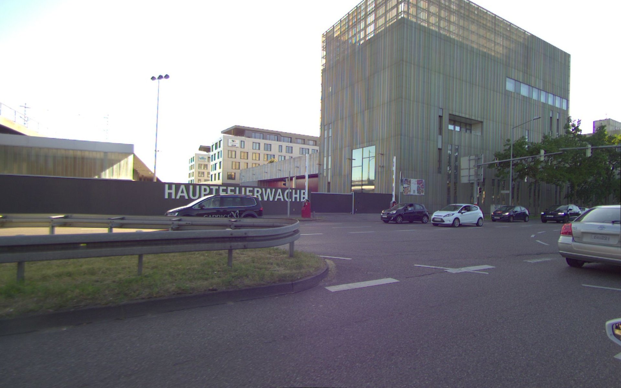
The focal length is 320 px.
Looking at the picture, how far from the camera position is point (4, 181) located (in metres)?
19.4

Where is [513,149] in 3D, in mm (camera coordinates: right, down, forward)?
(22765, -5098, 36062)

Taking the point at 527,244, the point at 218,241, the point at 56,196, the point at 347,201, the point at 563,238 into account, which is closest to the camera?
the point at 218,241

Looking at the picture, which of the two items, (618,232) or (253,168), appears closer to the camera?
(618,232)

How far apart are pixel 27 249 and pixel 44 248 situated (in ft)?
0.54

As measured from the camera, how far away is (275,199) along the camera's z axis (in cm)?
2845

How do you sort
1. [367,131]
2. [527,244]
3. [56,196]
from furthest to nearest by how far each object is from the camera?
[367,131], [56,196], [527,244]

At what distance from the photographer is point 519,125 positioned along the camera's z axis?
48.8 m

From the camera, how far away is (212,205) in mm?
15137

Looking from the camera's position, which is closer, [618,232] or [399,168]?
[618,232]

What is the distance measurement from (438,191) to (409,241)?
31318 mm

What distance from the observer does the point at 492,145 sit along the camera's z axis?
45.3 m

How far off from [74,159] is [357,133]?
101 feet

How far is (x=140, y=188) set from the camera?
23114 millimetres

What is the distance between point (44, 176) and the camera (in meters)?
20.4

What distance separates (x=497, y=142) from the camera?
45.9 m

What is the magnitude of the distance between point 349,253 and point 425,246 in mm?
2918

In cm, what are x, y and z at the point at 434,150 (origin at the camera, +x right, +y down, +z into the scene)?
(1492, -541, 3904)

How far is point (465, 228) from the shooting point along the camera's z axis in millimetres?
16554

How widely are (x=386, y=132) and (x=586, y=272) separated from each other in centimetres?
3270

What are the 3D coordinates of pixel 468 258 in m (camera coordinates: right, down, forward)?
(3.72, 1.43, 7.60)

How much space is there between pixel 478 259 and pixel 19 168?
83.8 ft

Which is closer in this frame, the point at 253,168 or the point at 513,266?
the point at 513,266
